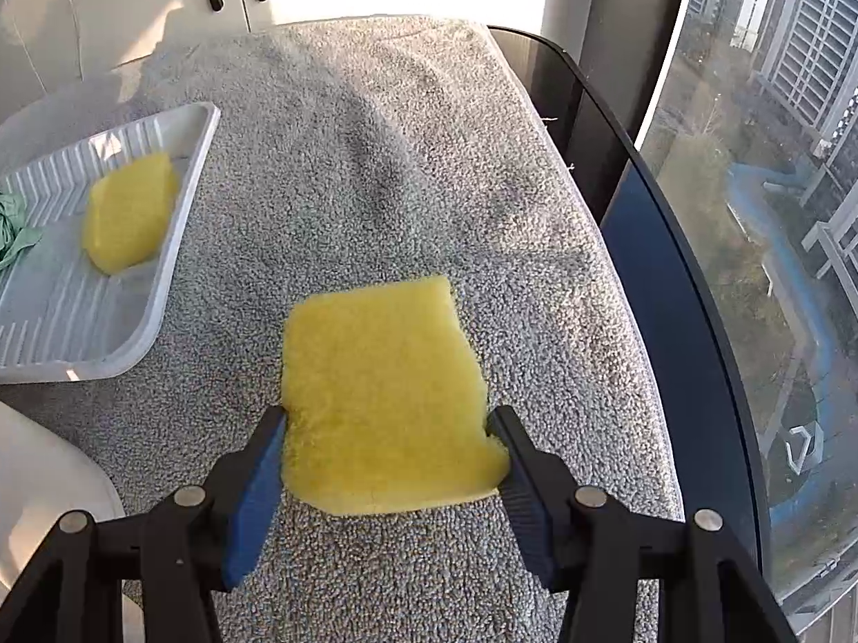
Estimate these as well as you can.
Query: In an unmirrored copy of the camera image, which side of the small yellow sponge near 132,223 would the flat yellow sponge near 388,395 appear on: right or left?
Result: right
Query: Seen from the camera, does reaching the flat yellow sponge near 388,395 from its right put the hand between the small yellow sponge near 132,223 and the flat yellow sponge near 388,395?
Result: no
